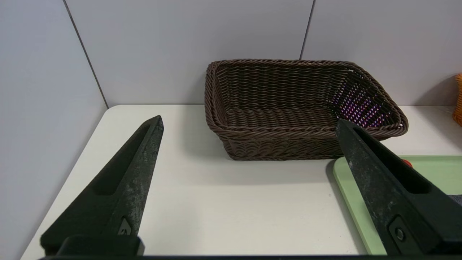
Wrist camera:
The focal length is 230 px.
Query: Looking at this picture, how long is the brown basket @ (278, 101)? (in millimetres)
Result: 294
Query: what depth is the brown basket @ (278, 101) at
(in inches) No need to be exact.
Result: 19
